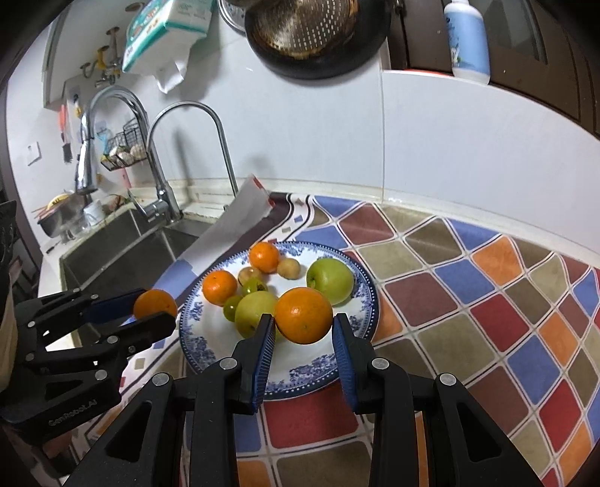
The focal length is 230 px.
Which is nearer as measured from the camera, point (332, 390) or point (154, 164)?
point (332, 390)

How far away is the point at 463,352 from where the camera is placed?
0.170 metres

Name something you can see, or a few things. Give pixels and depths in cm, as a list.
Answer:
- checkered mat (487, 318): 19.1 cm

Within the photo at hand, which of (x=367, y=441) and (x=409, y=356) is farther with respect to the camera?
(x=409, y=356)

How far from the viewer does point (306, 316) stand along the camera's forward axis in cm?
10.9

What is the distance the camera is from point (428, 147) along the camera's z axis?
0.852 feet

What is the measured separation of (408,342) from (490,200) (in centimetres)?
24.4

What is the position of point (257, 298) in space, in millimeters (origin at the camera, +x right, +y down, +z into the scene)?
(-41, 37, 202)

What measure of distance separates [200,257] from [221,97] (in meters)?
0.320

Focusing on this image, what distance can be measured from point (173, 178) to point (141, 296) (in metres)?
0.601

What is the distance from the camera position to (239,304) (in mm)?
204

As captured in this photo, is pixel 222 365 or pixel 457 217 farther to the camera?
pixel 457 217

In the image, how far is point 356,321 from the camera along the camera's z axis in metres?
0.211

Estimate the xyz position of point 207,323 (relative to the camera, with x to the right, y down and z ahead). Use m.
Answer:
(-0.105, 0.072, 0.232)

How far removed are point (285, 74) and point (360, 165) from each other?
7.56 inches

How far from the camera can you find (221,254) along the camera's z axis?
1.149ft

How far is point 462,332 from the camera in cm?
18.8

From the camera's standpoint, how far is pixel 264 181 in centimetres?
43.6
